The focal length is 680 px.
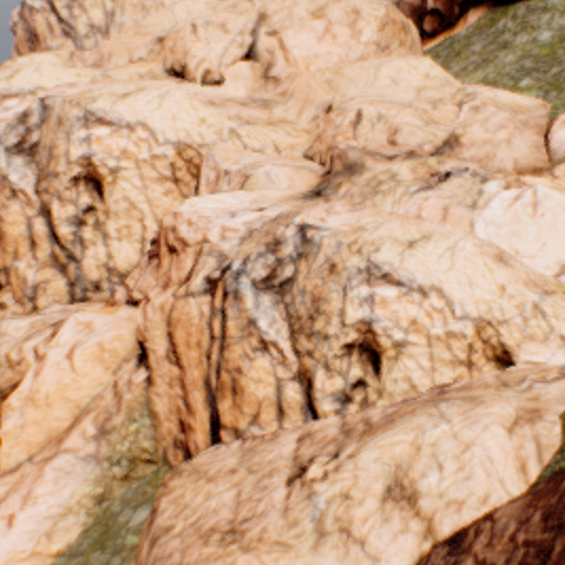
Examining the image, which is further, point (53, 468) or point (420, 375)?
point (53, 468)

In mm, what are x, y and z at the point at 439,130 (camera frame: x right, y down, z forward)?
(8536, -8254, 35564)

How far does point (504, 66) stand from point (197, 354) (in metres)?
33.6

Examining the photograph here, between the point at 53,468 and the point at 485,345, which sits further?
the point at 53,468

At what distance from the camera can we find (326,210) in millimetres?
25260

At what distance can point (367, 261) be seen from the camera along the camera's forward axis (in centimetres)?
2231

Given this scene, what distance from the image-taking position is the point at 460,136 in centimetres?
3479

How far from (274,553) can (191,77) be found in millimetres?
55907

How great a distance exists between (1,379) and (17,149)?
1826 centimetres

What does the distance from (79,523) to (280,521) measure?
913 inches

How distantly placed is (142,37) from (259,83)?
51.8ft

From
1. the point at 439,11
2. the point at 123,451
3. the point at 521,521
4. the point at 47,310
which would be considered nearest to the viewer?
the point at 521,521

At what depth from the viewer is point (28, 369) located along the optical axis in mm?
32951

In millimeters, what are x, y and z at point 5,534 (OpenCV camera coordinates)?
(-10078, 9252, 26487)

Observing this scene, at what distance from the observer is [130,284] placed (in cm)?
3557

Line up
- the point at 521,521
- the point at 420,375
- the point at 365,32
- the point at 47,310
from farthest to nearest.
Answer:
the point at 365,32, the point at 47,310, the point at 420,375, the point at 521,521

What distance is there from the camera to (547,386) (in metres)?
7.23

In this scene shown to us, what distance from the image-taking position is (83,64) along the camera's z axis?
7183 centimetres

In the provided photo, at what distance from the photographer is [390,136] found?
3646cm

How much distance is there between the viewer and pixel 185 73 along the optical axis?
190ft

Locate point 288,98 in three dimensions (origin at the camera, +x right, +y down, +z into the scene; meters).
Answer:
(0.67, -13.90, 50.64)

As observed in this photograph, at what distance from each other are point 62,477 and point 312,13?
41456 mm

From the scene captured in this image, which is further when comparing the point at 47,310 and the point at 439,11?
the point at 439,11
